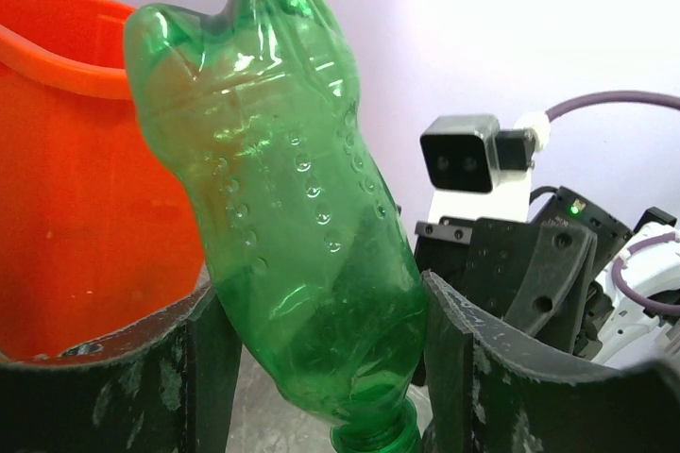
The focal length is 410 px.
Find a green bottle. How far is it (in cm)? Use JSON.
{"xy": [244, 79], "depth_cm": 9.1}
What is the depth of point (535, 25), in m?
0.632
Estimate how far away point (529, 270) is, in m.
0.190
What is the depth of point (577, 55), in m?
0.623
